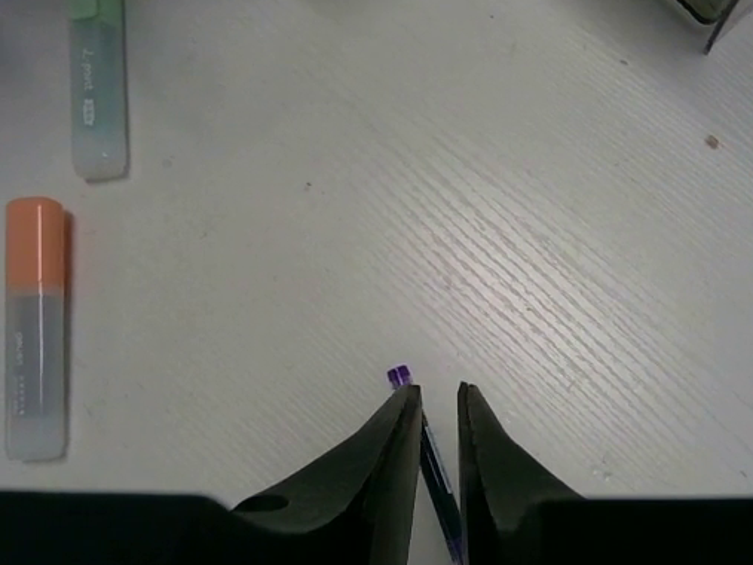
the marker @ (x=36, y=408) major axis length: 12 cm.
